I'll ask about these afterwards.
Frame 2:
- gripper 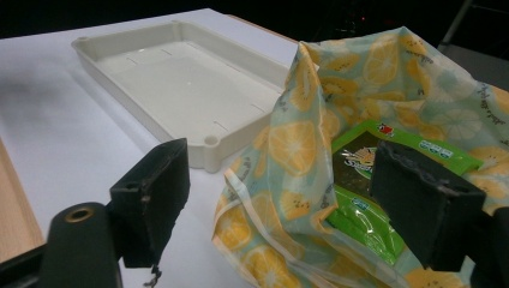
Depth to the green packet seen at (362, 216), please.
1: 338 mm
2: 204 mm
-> 2: 204 mm
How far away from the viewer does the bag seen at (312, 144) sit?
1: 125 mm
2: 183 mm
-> 2: 183 mm
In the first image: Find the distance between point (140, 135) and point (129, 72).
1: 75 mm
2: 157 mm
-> 2: 157 mm
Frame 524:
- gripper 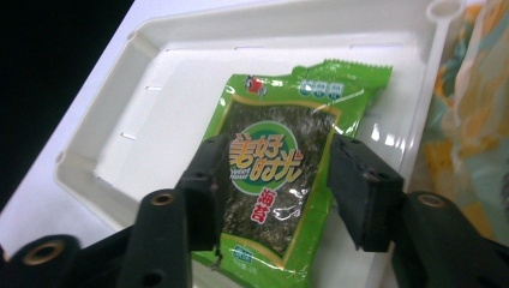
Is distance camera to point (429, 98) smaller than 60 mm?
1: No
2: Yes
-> 1: No
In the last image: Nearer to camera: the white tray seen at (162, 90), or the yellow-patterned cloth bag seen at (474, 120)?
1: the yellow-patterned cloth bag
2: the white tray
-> 1: the yellow-patterned cloth bag
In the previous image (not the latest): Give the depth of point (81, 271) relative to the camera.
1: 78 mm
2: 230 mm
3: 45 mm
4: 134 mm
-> 3: 45 mm
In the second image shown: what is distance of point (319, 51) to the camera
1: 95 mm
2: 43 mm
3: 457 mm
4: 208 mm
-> 4: 208 mm
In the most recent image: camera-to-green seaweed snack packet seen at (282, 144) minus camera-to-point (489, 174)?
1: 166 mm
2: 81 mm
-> 2: 81 mm
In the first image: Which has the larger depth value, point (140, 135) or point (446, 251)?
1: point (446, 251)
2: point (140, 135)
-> 2: point (140, 135)
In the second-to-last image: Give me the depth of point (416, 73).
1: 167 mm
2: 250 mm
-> 2: 250 mm
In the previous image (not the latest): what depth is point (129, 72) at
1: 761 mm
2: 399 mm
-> 2: 399 mm
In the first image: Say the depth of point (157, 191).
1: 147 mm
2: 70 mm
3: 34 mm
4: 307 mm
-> 2: 70 mm
